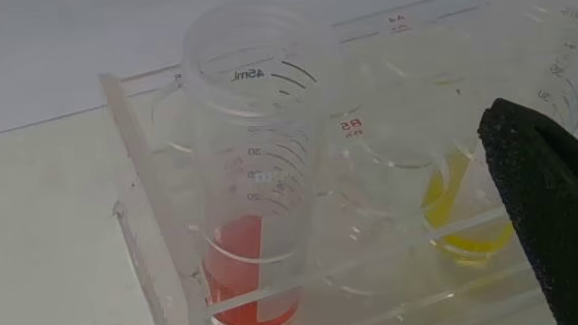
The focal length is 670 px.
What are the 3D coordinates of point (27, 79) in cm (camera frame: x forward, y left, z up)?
(29.2, 12.1, 3.8)

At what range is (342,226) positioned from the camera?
0.258m

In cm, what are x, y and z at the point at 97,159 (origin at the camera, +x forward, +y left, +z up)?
(26.9, 8.0, 0.1)

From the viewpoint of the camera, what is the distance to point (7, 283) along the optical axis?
228 millimetres

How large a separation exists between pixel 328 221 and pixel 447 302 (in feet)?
0.162

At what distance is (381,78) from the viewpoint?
31.4cm

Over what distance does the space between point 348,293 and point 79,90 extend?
14.8 cm

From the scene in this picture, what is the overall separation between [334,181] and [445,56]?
9.8cm

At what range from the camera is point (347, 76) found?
31.2 centimetres

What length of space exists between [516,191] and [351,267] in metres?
0.133

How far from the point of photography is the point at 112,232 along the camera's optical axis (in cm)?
24.7

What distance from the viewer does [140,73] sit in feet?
0.985

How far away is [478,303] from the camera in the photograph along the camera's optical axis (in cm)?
24.6

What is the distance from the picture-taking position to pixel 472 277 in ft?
0.823

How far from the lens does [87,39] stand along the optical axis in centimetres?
31.3

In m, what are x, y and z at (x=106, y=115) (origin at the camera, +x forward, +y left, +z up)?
(0.284, 0.080, 0.021)

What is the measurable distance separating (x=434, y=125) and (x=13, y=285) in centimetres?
18.4
